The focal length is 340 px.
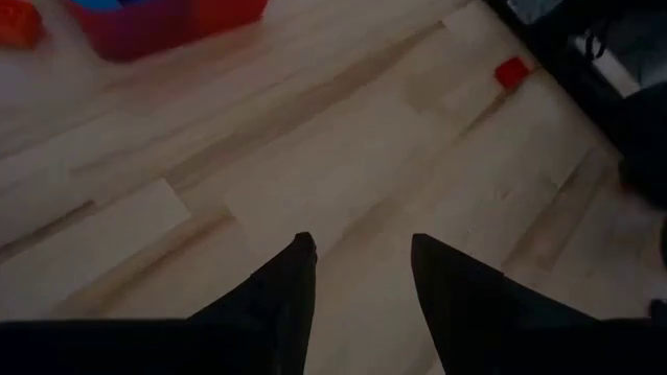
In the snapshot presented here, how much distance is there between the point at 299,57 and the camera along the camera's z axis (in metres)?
0.37

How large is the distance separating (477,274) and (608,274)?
18.55 inches

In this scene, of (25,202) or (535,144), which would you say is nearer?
(25,202)

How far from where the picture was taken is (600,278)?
40.8 cm

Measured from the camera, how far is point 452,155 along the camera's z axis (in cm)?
39.6

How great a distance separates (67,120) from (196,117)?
0.10 meters

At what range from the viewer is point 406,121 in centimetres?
39.1

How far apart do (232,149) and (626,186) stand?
0.56 metres

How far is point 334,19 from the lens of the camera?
410 millimetres

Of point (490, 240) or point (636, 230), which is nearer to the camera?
point (490, 240)

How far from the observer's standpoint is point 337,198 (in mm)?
327

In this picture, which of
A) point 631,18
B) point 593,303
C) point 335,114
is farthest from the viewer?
point 631,18

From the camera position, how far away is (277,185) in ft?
1.02

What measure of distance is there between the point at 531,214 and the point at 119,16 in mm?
460

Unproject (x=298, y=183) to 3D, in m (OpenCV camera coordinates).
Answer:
(-0.033, -0.004, 0.320)

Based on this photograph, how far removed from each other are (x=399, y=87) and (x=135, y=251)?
0.32 m

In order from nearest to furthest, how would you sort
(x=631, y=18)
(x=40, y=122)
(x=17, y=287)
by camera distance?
1. (x=17, y=287)
2. (x=40, y=122)
3. (x=631, y=18)

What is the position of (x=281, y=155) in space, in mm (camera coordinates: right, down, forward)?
(-49, -31, 324)

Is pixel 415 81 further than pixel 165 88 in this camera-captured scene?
Yes

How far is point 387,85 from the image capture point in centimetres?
40.1

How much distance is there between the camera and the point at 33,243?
0.24m

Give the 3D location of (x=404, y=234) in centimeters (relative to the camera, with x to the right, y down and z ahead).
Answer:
(7.1, 4.7, 33.8)

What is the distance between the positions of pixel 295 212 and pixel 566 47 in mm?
505
